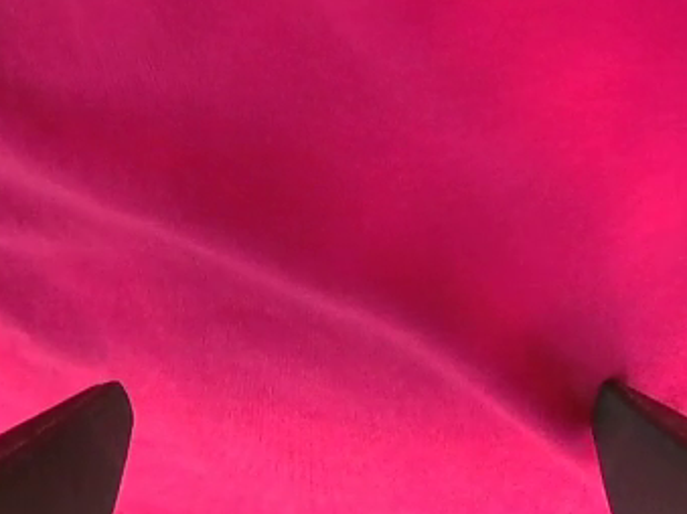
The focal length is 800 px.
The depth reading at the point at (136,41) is 4.5 inches.
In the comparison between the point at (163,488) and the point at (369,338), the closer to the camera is the point at (369,338).
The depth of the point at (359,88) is 4.5 inches.
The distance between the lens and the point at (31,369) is 6.6 inches.
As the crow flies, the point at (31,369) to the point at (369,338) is 3.0 inches.
